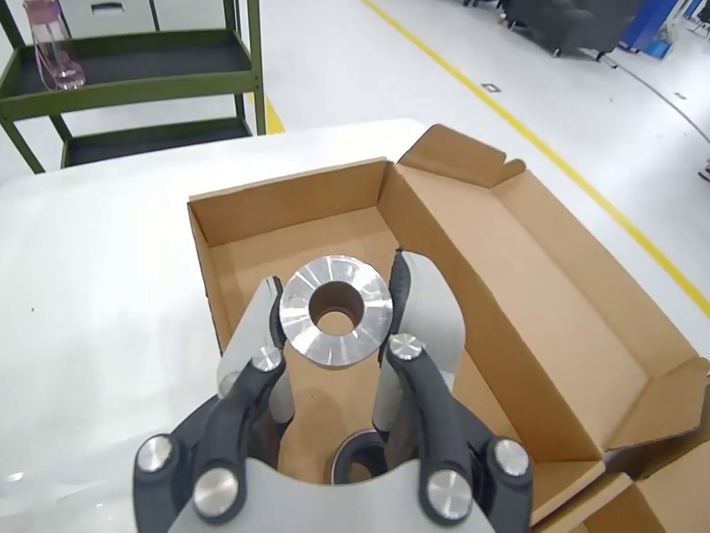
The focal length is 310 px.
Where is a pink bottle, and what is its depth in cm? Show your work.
Pixel: (54, 55)
Endpoints: (35, 49), (69, 38)
Span in the image = sqrt((69 - 35)^2 + (49 - 38)^2) = 36 px
True span ≈ 8.6 cm
Distance from the camera = focal length * true span / span in the image = 310 * 8.6 / 36 = 74.1 cm
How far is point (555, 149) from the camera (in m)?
1.617
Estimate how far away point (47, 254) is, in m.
0.309
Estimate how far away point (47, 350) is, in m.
0.259
